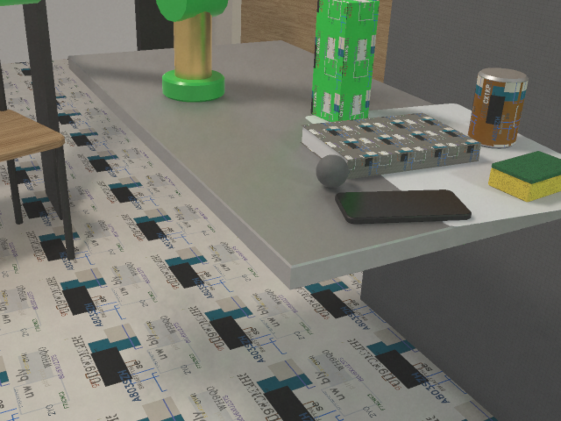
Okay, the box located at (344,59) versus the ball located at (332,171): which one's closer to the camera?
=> The ball is nearer.
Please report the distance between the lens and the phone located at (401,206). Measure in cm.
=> 82.0 centimetres.
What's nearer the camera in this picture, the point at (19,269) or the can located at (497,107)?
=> Closer: the can located at (497,107)
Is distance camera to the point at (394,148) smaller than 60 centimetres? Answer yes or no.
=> No.
